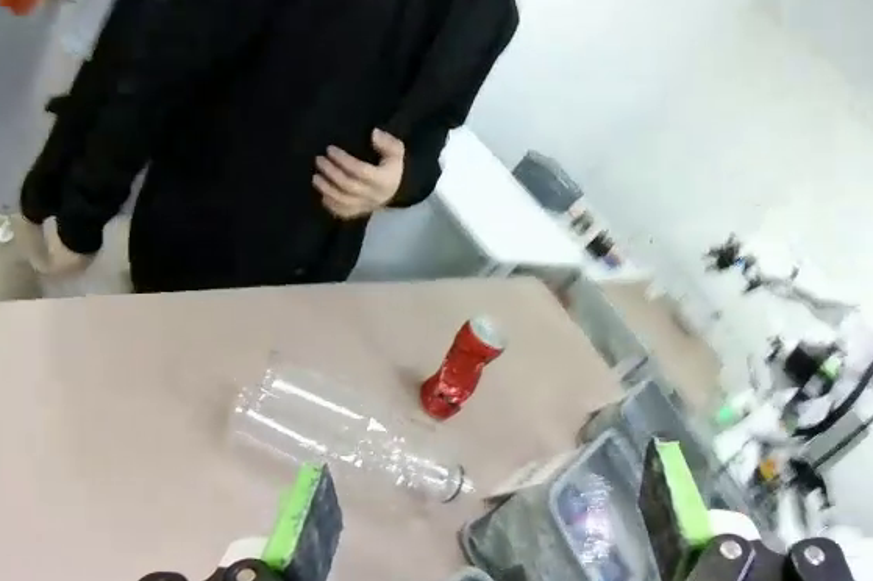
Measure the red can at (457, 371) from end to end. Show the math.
Actual size ≈ 12.6 cm
Endpoints: (428, 413), (492, 324)
Size in pixels = √((492 − 428)² + (413 − 324)²) = 110 px
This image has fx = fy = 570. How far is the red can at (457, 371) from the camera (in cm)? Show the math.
Depth = focal length × actual size / size in pixels = 570 × 12.6 / 110 = 65.3 cm
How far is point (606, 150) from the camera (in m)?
3.23
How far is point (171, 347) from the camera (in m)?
0.48
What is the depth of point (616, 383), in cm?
109.7
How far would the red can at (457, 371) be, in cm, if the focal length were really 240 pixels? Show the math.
Depth = focal length × actual size / size in pixels = 240 × 12.6 / 110 = 27.5 cm
